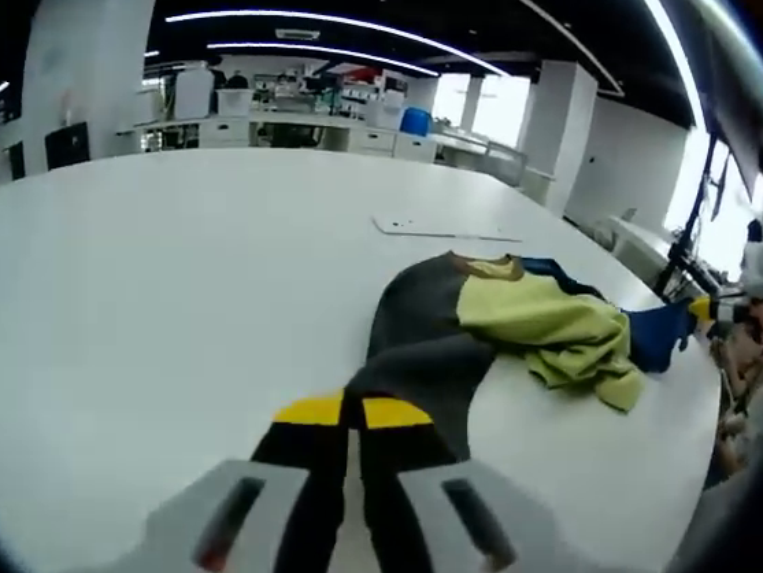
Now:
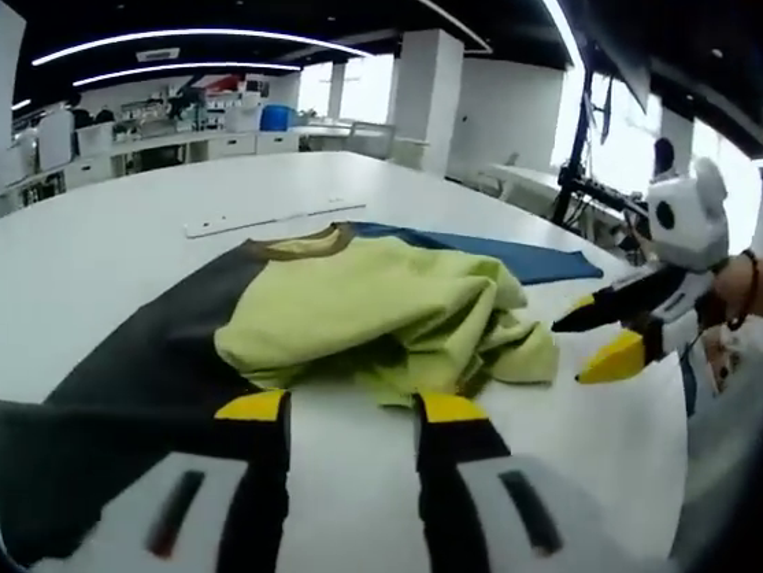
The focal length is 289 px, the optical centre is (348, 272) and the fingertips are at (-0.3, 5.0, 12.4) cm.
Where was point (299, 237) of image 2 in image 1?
[487, 260]
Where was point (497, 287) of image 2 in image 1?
[623, 333]
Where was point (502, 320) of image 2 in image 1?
[613, 356]
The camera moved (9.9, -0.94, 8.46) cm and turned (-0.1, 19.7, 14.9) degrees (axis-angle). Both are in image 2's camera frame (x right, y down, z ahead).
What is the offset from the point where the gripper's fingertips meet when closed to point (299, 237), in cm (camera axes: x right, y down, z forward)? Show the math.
In image 1: (487, 260)
Lens distortion: too large to triangulate
Depth by eye: about 34.4 cm
Right of the camera: about -6.0 cm
Down from the camera: about -4.1 cm
From the fingertips = (right, down, depth) - fingertips = (-6.0, -4.1, 34.4) - (-0.3, 5.0, 12.4) = (-5.7, -9.1, 22.0) cm
Is that point where the fingertips would close? no
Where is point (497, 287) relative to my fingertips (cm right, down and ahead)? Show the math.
In image 1: (623, 333)
Lens distortion: too large to triangulate
Depth by eye: about 17.8 cm
Right of the camera: about 10.2 cm
Down from the camera: about 1.0 cm
From the fingertips = (right, down, depth) - fingertips = (10.2, 1.0, 17.8) - (-0.3, 5.0, 12.4) = (10.5, -4.0, 5.4) cm
Is that point where the fingertips would close? no
